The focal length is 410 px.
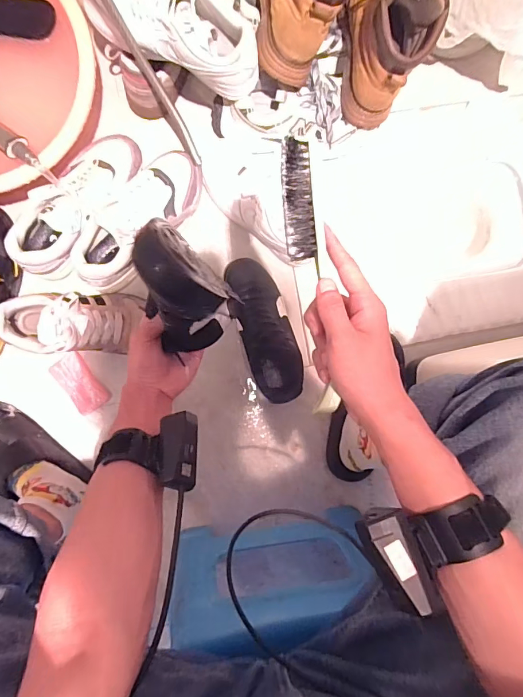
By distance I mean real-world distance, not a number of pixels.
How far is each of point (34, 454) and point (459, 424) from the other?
61.4 cm

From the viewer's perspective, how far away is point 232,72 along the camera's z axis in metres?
0.58

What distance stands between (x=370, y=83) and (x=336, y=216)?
0.40m

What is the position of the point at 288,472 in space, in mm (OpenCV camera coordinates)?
(49, 225, 755)

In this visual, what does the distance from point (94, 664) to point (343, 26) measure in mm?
914

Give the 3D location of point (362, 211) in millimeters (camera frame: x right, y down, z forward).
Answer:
(251, -341, 1034)

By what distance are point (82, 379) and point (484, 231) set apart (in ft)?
3.01

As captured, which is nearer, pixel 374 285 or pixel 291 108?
pixel 291 108

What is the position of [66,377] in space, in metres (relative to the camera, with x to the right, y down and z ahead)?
(-0.329, 0.049, 0.700)

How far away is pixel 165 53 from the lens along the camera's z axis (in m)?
0.59

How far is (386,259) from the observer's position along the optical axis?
1073mm

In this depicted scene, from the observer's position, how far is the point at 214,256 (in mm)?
748

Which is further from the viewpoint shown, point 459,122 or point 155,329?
point 459,122

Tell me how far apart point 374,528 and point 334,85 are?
2.400 feet

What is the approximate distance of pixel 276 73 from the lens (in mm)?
649

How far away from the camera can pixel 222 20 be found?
1.928 feet

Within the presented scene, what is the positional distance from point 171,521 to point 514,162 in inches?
39.52

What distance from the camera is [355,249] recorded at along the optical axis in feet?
3.52

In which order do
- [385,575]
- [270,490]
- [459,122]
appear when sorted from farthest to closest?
[459,122] > [270,490] > [385,575]

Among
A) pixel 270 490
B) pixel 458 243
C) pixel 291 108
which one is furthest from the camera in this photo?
pixel 458 243

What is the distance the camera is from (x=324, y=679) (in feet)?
1.27

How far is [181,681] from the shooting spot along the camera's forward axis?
38.3 centimetres

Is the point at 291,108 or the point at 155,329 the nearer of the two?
the point at 155,329
